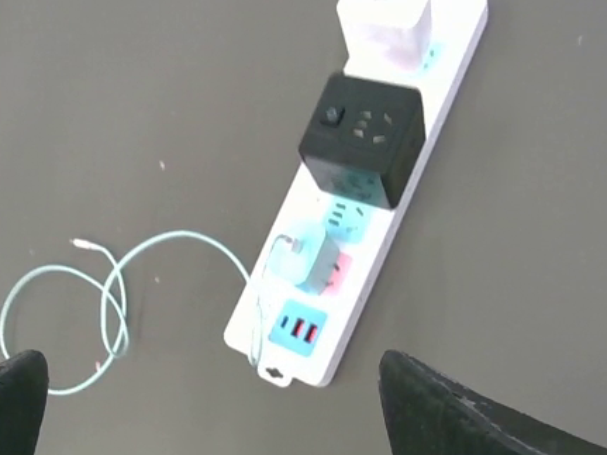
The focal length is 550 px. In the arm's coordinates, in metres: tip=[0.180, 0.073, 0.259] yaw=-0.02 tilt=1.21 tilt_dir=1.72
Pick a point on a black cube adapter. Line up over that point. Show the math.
Black cube adapter: at (361, 135)
Spot straight below the gripper: (368, 420)
Error right in the picture ~ 0.023 m
Error up in the picture ~ 0.158 m
Picture right, in the arm's axes = (cos(yaw), sin(yaw)) = (cos(-0.02), sin(-0.02)) = (1.000, -0.020)
Picture up, in the arm's axes = (-sin(yaw), cos(yaw)) = (0.020, 1.000)
Move = error right * picture right + error up * picture up = 0.023 * (1.000, -0.020) + 0.158 * (0.020, 1.000) = (0.026, 0.158) m
Target = tip + move = (0.180, 0.073) + (0.026, 0.158) = (0.206, 0.231) m
Distance to move = sqrt(0.026**2 + 0.158**2) = 0.160 m
Already lined up (within 0.02 m)? 0.160 >= 0.02, so no
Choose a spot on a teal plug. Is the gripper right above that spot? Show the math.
Teal plug: at (311, 254)
Spot straight below the gripper: (368, 420)
Error right in the picture ~ -0.017 m
Error up in the picture ~ 0.099 m
Picture right, in the arm's axes = (cos(yaw), sin(yaw)) = (cos(-0.02), sin(-0.02)) = (1.000, -0.020)
Picture up, in the arm's axes = (-sin(yaw), cos(yaw)) = (0.020, 1.000)
Move = error right * picture right + error up * picture up = -0.017 * (1.000, -0.020) + 0.099 * (0.020, 1.000) = (-0.015, 0.099) m
Target = tip + move = (0.180, 0.073) + (-0.015, 0.099) = (0.165, 0.172) m
Distance to move = sqrt((-0.015)**2 + 0.099**2) = 0.100 m
Lined up (within 0.02 m)? 0.100 >= 0.02, so no
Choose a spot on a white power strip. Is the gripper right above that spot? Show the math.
White power strip: at (441, 78)
Spot straight below the gripper: (368, 420)
Error right in the picture ~ 0.074 m
Error up in the picture ~ 0.226 m
Picture right, in the arm's axes = (cos(yaw), sin(yaw)) = (cos(-0.02), sin(-0.02)) = (1.000, -0.020)
Picture up, in the arm's axes = (-sin(yaw), cos(yaw)) = (0.020, 1.000)
Move = error right * picture right + error up * picture up = 0.074 * (1.000, -0.020) + 0.226 * (0.020, 1.000) = (0.079, 0.225) m
Target = tip + move = (0.180, 0.073) + (0.079, 0.225) = (0.259, 0.298) m
Distance to move = sqrt(0.079**2 + 0.225**2) = 0.238 m
Lined up (within 0.02 m)? 0.238 >= 0.02, so no
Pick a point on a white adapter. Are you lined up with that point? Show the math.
White adapter: at (383, 20)
Spot straight below the gripper: (368, 420)
Error right in the picture ~ 0.043 m
Error up in the picture ~ 0.240 m
Picture right, in the arm's axes = (cos(yaw), sin(yaw)) = (cos(-0.02), sin(-0.02)) = (1.000, -0.020)
Picture up, in the arm's axes = (-sin(yaw), cos(yaw)) = (0.020, 1.000)
Move = error right * picture right + error up * picture up = 0.043 * (1.000, -0.020) + 0.240 * (0.020, 1.000) = (0.048, 0.239) m
Target = tip + move = (0.180, 0.073) + (0.048, 0.239) = (0.228, 0.312) m
Distance to move = sqrt(0.048**2 + 0.239**2) = 0.244 m
Lined up (within 0.02 m)? 0.244 >= 0.02, so no
